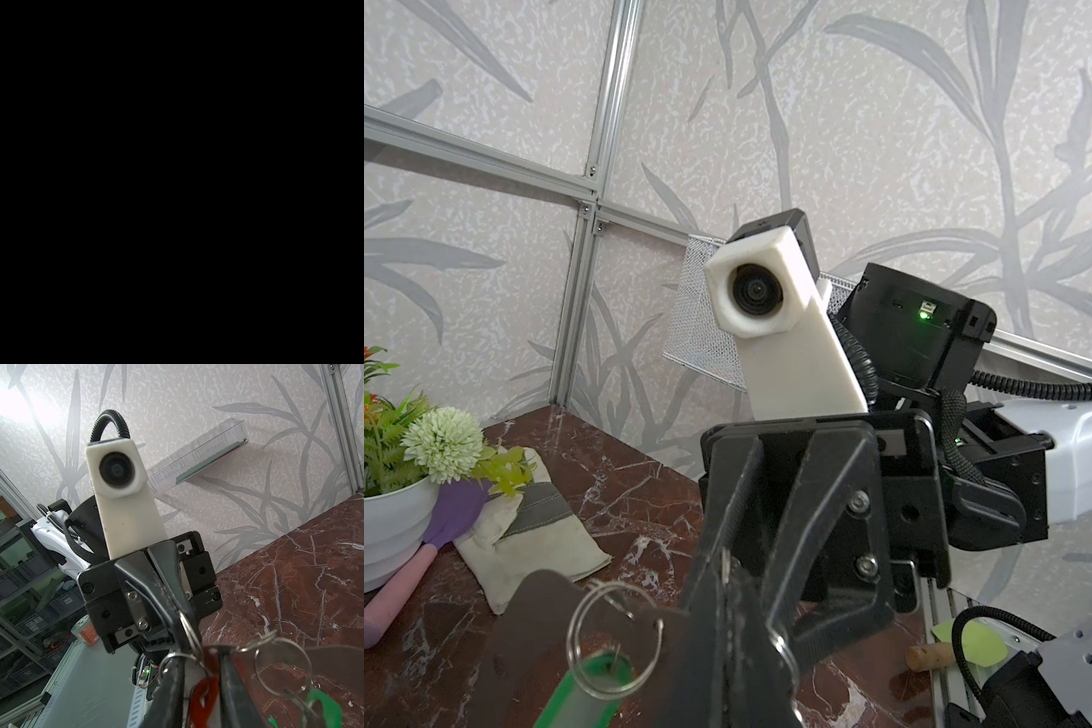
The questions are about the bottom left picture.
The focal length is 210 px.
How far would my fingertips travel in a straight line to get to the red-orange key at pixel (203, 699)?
I estimate 1.3 cm.
